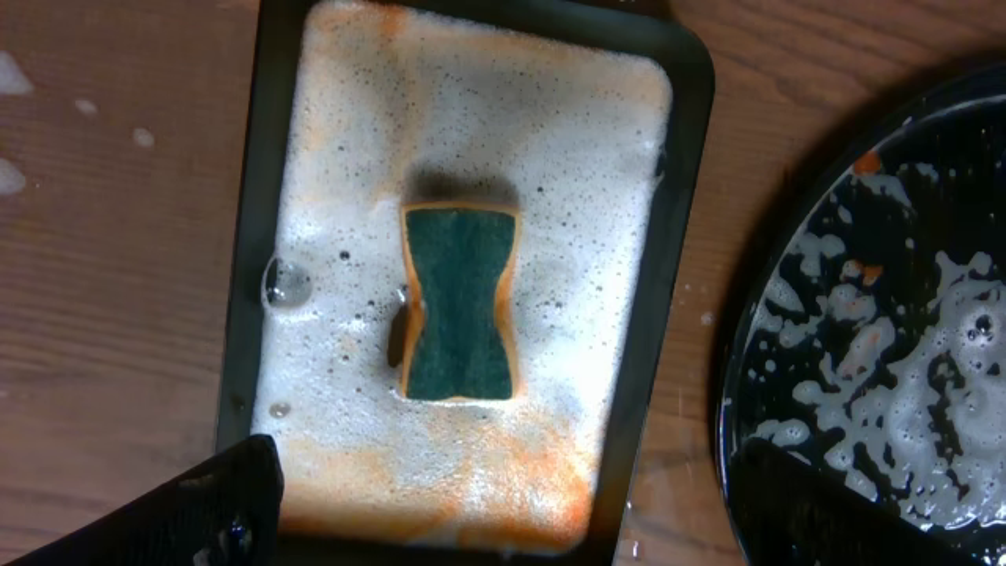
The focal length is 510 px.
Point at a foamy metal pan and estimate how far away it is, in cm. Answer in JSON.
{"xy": [525, 104], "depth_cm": 24.2}
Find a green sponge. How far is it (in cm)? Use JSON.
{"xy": [459, 233], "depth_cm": 22.3}
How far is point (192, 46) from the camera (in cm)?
23.0
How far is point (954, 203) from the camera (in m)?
0.272
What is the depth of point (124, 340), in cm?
24.5
